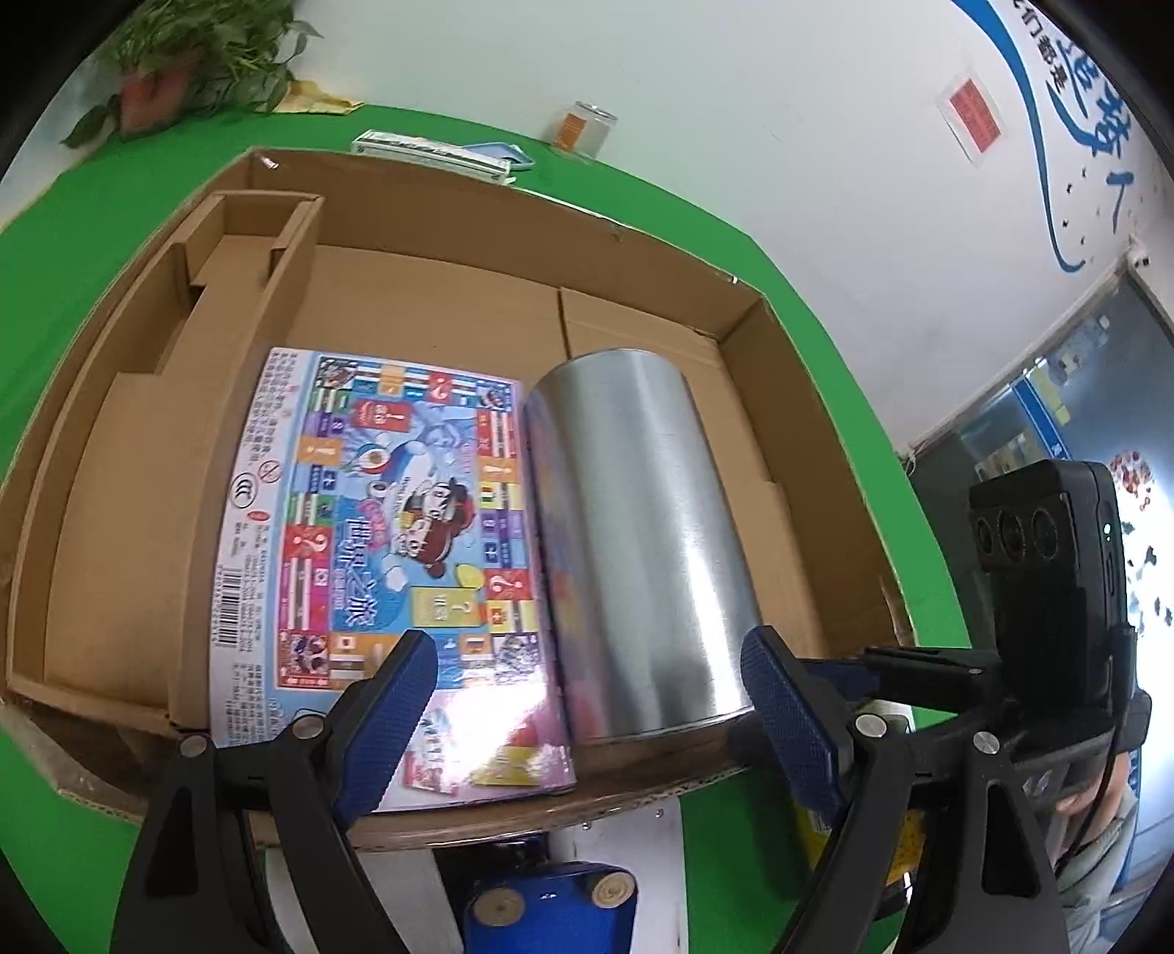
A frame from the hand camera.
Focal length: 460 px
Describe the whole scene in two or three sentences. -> An open cardboard box sits on a green surface, holding a colourful board-game box with Chinese writing and a shiny metal cylinder lying beside it. Two black gripper fingers with blue textured pads reach in from the bottom of the view. Behind the box are a potted plant, a few small items and a white wall with blue lettering.
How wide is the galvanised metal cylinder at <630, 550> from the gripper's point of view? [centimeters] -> 8.4
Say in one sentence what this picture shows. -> A gripper with blue pads is held over an open cardboard box containing a colourful board-game box and a silver metal cylinder, on a green surface.
